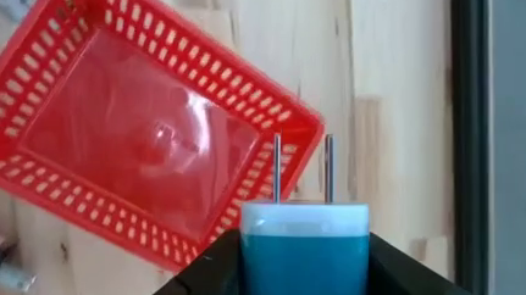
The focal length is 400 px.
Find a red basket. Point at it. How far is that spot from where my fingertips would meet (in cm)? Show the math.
Where the fingertips would meet: at (298, 246), depth ≈ 10.9 cm
Red basket: at (118, 122), depth ≈ 23.9 cm
Forward = object depth − fingertip depth = 23.9 − 10.9 = 13.0 cm
Right of the fingertips ≈ -9.6 cm
Down from the fingertips ≈ -5.3 cm
Straight-line distance = √(forward² + right² + down²) = √(13.0² + (-9.6)² + (-5.3)²) = 17.0 cm
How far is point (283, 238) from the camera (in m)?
0.085
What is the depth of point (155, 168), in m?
0.248
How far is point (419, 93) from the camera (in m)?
0.318
